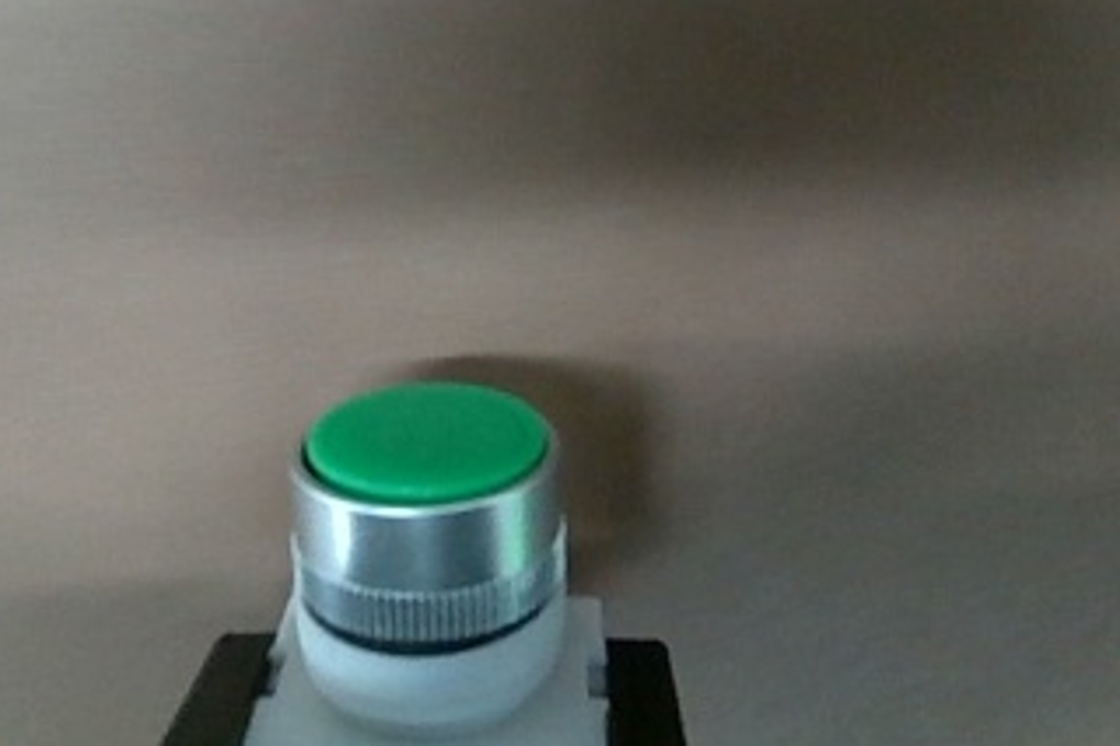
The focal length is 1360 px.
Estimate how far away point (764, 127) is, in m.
0.154
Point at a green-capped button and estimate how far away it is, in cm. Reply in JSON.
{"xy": [421, 443], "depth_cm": 13.6}
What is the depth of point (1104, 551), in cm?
16.7
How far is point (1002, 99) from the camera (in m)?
0.151
